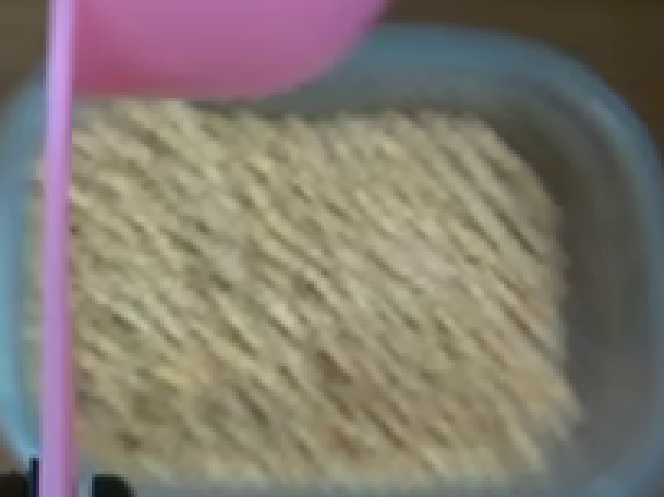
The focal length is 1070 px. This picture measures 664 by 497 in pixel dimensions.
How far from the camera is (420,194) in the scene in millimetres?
303

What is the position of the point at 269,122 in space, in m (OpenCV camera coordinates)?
(-0.017, -0.034, 0.291)

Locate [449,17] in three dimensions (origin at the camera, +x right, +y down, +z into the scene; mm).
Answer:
(36, -74, 353)

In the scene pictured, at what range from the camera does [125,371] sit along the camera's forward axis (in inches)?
10.54

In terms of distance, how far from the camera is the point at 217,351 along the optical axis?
28.2 cm

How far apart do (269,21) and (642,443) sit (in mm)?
176

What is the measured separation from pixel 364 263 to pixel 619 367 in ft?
0.22

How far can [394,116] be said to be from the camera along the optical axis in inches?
11.56

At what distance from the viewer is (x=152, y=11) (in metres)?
0.11

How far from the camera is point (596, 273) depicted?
0.29 meters

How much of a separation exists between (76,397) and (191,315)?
0.04 meters

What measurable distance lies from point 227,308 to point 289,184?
0.04 meters

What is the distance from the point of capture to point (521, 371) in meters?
0.30

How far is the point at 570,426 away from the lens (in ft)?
0.94

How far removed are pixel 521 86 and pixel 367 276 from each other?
0.06 meters

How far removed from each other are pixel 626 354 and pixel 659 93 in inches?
4.68

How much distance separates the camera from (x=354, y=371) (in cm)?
29.2

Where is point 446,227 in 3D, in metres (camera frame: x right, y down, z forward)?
(0.029, -0.006, 0.304)
